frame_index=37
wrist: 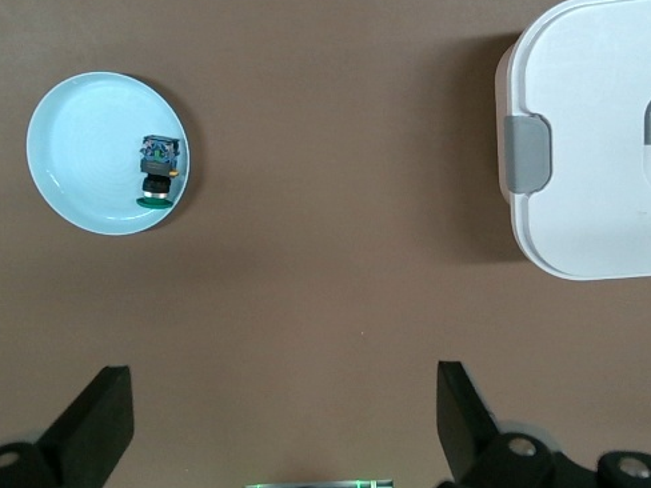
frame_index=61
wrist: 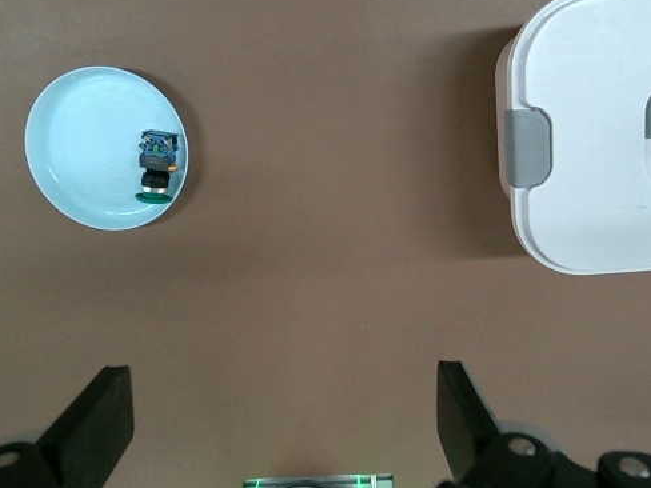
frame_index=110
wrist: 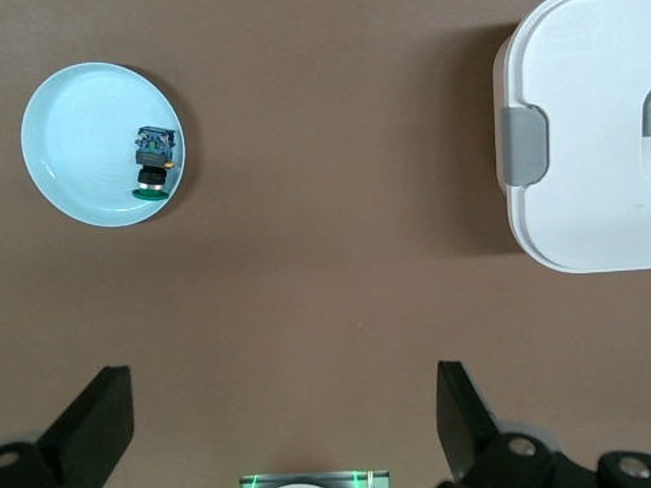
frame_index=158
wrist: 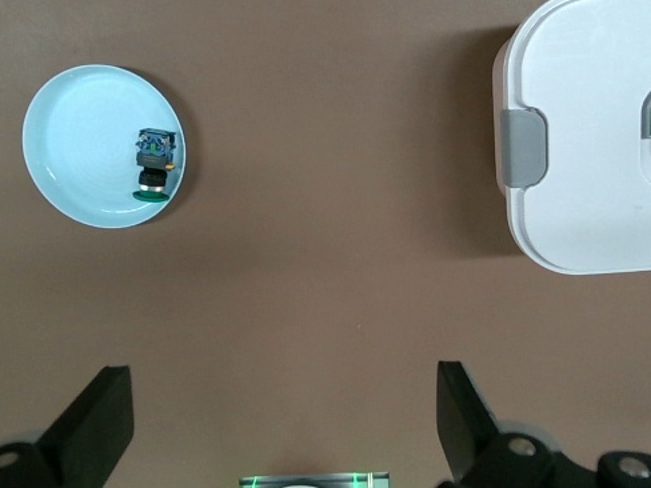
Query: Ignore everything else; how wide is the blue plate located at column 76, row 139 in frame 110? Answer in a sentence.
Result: The true width of the blue plate located at column 76, row 139 in frame 110 is 18.7 centimetres.
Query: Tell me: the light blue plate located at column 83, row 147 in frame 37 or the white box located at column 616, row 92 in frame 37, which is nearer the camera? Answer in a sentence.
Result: Of the light blue plate located at column 83, row 147 in frame 37 and the white box located at column 616, row 92 in frame 37, the shallower in depth is the white box.
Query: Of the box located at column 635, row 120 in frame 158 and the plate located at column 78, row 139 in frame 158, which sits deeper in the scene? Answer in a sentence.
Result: Comparing how far the box located at column 635, row 120 in frame 158 and the plate located at column 78, row 139 in frame 158 are from the camera, the farther is the plate.
